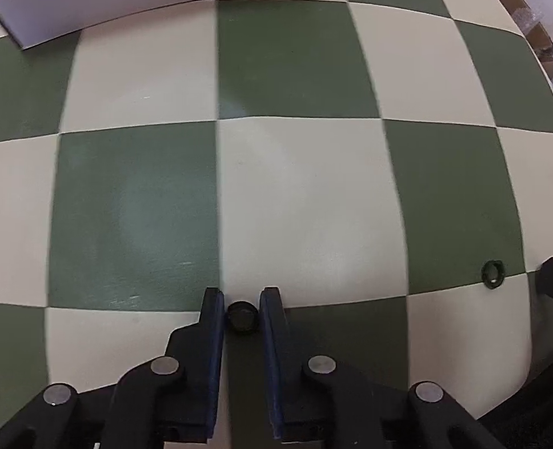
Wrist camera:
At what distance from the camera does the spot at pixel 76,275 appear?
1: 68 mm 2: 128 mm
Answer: 2
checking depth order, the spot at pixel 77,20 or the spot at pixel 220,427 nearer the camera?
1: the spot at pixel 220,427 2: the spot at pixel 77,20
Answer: 1
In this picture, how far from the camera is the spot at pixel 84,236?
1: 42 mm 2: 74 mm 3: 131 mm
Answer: 3
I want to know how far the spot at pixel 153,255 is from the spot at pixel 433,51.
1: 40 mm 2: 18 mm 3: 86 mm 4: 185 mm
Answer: 4
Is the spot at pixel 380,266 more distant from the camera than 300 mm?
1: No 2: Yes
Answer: 1
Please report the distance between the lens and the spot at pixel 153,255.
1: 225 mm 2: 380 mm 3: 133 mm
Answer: 3
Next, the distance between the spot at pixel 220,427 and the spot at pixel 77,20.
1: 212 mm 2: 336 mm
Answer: 1
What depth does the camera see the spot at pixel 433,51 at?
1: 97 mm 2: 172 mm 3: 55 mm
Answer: 2
